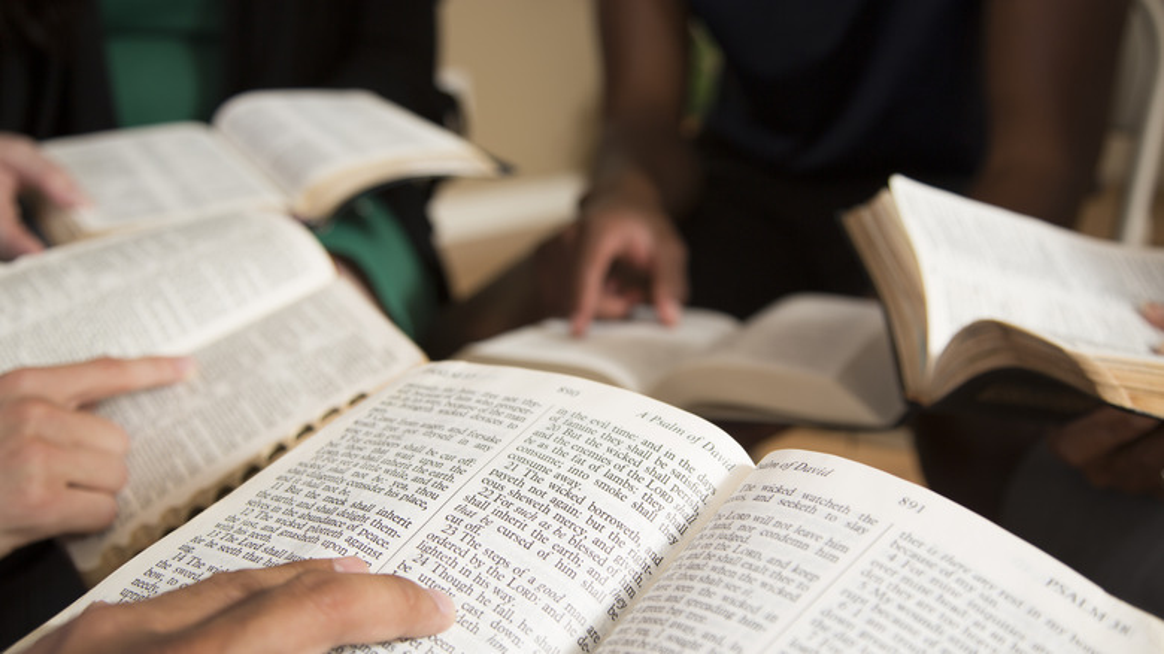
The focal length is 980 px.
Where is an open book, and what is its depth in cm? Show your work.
Position in the image: (257, 162)
Edges: (47, 211), (490, 157)
Apparent size = √((490 − 47)² + (211 − 157)²) = 446 px
Actual size ≈ 26.0 cm
Depth = focal length × actual size / apparent size = 980 × 26.0 / 446 = 57.1 cm
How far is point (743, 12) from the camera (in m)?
0.68
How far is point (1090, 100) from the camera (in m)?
0.56
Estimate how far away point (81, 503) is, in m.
0.36
